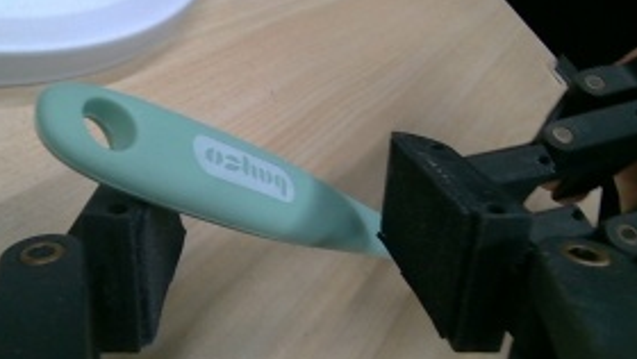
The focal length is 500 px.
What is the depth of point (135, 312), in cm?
7.8
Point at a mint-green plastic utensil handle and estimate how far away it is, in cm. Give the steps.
Position in the image: (201, 171)
Opposite edges: (196, 217), (227, 134)
Apparent size = √((227 − 196)² + (217 − 134)²) = 89 px
True size ≈ 1.6 cm
Distance from the camera = focal length × true size ÷ apparent size = 500 × 1.6 ÷ 89 = 9.0 cm
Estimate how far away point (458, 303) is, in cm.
8.1
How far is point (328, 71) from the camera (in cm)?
21.0
